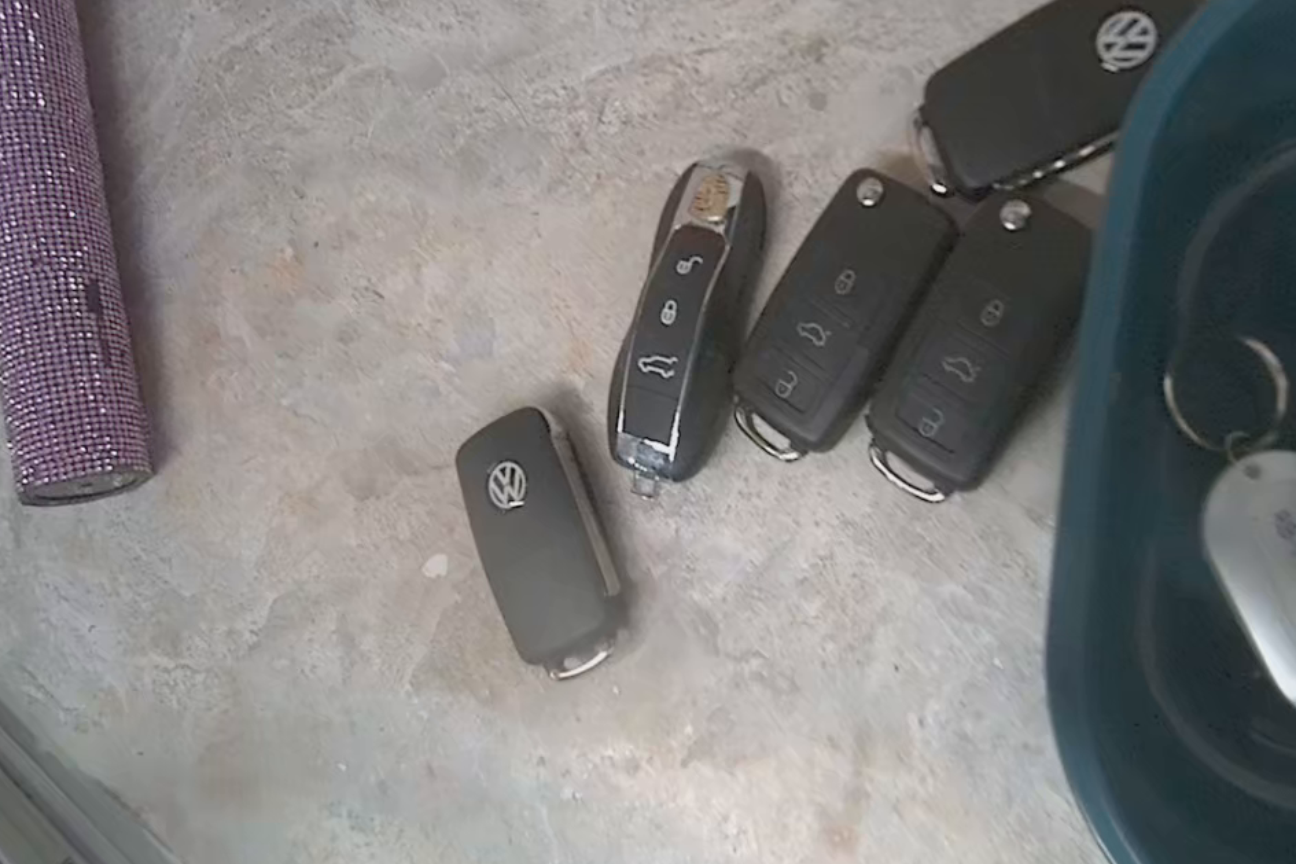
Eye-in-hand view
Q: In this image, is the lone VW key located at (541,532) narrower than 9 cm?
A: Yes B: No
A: A
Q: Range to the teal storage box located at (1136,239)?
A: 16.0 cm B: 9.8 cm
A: A
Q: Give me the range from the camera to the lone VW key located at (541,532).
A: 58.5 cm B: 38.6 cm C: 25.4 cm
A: C
